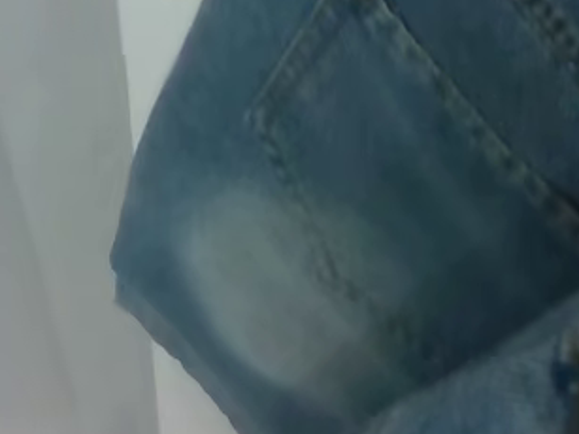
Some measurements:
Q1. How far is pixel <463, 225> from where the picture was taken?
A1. around 310 mm

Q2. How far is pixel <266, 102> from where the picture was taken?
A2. around 352 mm

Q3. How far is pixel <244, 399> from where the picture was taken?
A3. around 515 mm

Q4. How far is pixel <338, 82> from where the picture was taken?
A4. around 317 mm

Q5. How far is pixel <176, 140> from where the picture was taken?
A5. around 414 mm

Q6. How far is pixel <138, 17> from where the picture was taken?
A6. around 430 mm

